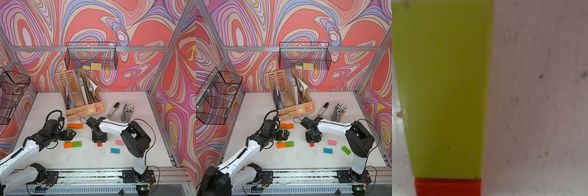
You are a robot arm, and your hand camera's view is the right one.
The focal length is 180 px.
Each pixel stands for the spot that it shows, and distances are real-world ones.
Can you estimate how far pixel (395,124) is from pixel (410,154)? It's about 1.6cm.
Distance of pixel (530,80) relative to pixel (555,192)? Estimated: 6.5cm.
Can you tell how far pixel (395,124) is from the camera? Its depth is about 7.4cm.
What is the depth value of pixel (555,192)? About 10.4cm.
